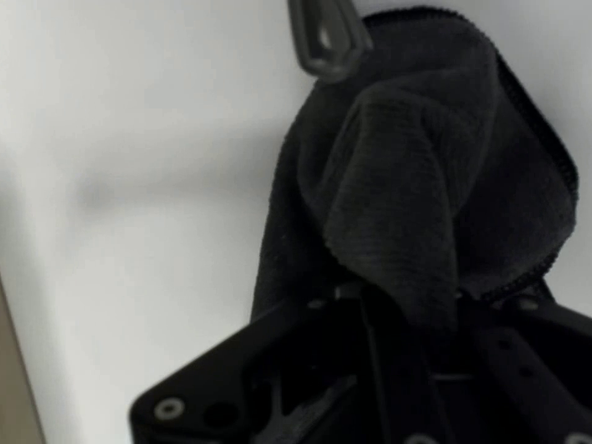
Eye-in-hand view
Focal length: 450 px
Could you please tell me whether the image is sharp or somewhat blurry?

The image is somewhat blurry, with soft edges on many of the shapes.

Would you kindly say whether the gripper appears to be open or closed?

Mostly closed

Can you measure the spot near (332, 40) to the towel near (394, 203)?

Somewhere around 45 millimetres.

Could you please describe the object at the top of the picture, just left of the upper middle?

It is the rounded end of a dark grey, handle-like object with an elongated slot or recess in it.

